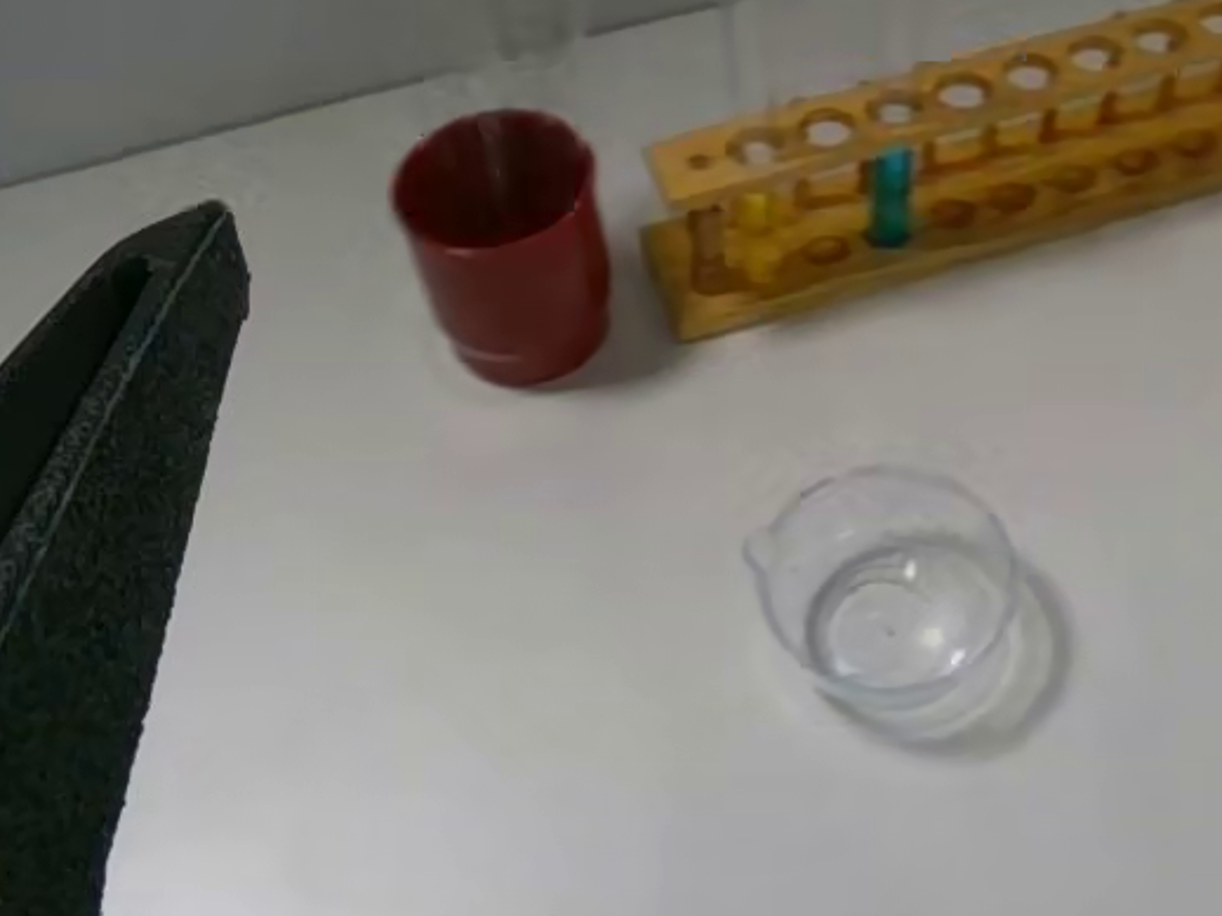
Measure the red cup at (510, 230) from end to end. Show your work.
True size ≈ 11.1 cm
Opposite edges: (468, 117), (564, 373)
Size in pixels = √((564 - 468)² + (373 - 117)²) = 273 px
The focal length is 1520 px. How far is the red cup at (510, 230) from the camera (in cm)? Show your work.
Depth = focal length × true size / size in pixels = 1520 × 11.1 / 273 = 61.8 cm
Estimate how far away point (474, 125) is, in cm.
61.3
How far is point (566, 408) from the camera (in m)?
0.618
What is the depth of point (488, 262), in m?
0.575
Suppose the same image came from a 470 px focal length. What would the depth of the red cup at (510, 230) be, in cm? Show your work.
Depth = focal length × true size / size in pixels = 470 × 11.1 / 273 = 19.1 cm
